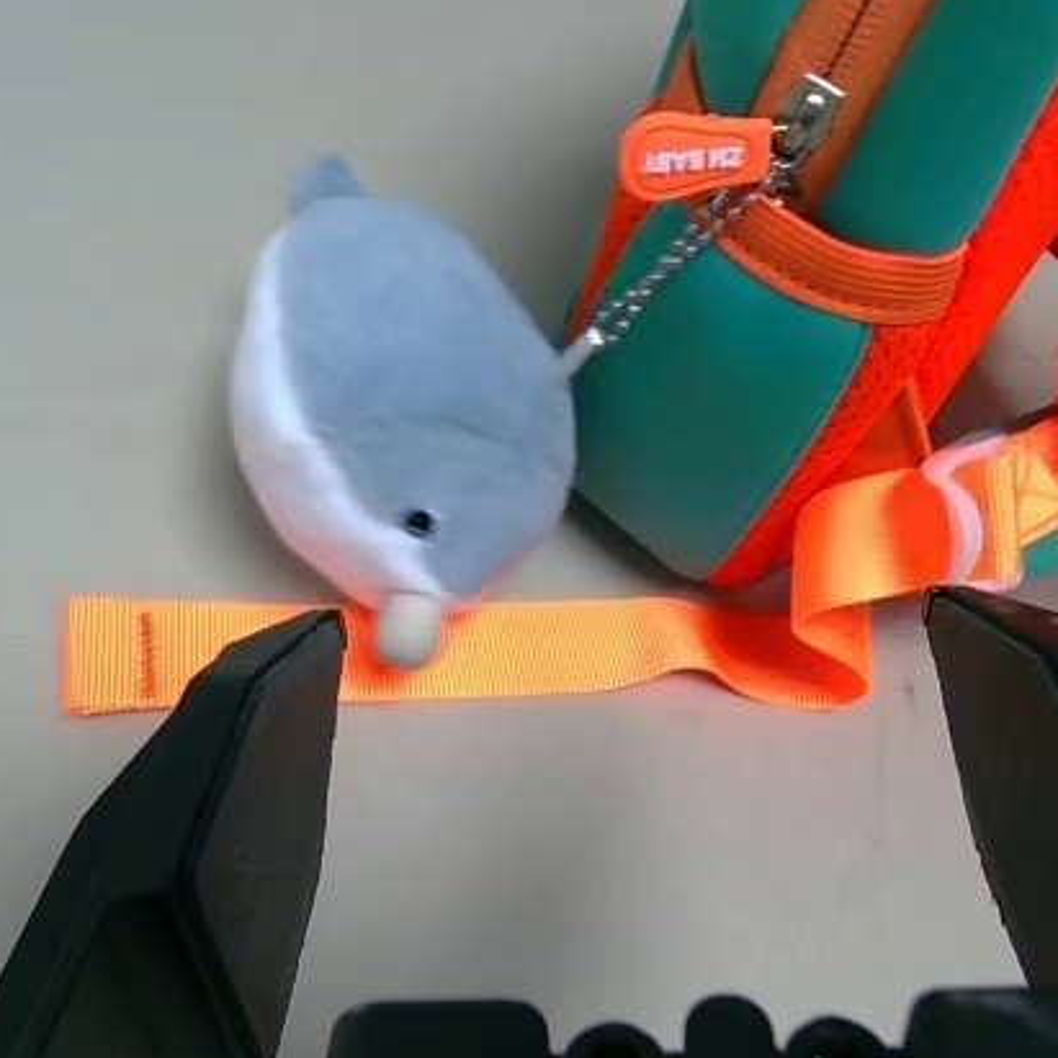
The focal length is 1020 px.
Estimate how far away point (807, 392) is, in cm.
19.5
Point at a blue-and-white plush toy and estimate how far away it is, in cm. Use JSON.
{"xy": [397, 400], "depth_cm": 18.9}
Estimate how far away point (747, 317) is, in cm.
18.9
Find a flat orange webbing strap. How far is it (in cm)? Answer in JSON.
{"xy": [539, 655], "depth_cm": 24.0}
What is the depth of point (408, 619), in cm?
19.9
